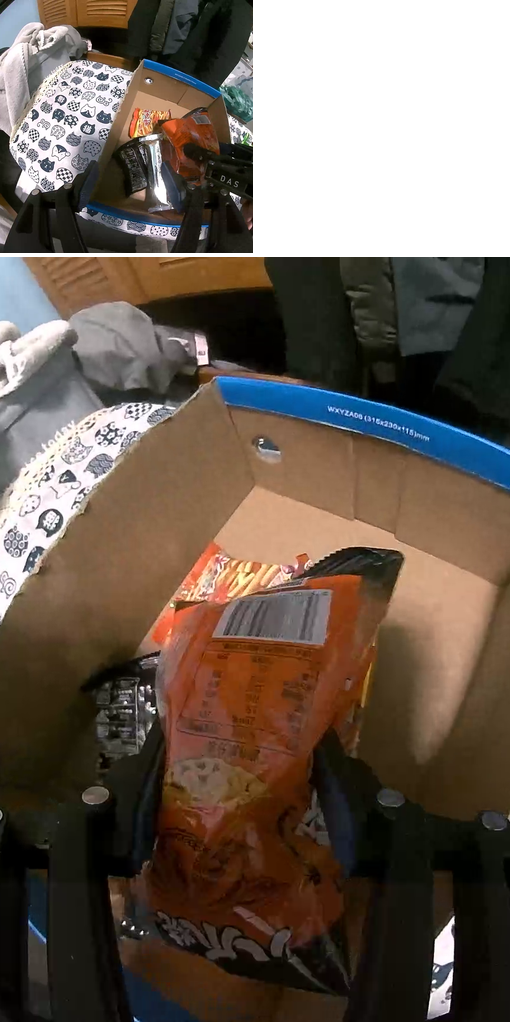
- Need depth of the long silver foil packet at (156, 169) from the camera.
- 0.21 meters
- Please report the distance between the lens and the black wrapper at (133, 167).
- 0.21 meters
- Okay, point (67, 40) versus point (182, 112): which one's closer to the camera?
- Point (182, 112)
- Need depth of point (95, 144) from the camera.
- 0.28 meters
- From where this photo was taken, how far away is point (77, 96)?
- 0.33 meters
- Does point (144, 92) appear closer to the camera than point (86, 37) in this picture? (Y/N)
- Y
- Depth estimate for point (163, 87), please.
- 0.30 meters
